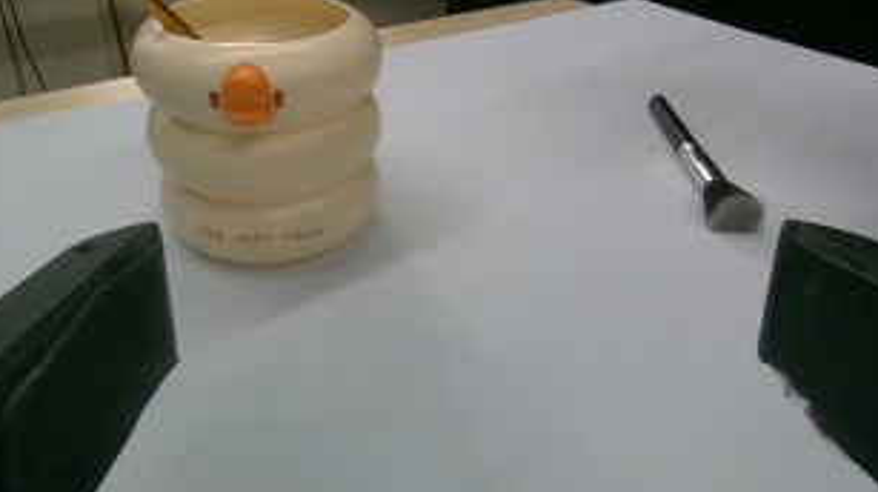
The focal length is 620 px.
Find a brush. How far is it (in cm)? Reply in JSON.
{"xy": [733, 207], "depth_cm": 30.1}
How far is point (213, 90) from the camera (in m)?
0.222
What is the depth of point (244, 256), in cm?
26.3
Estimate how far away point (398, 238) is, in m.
0.294
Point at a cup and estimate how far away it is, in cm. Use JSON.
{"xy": [261, 118], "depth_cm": 22.4}
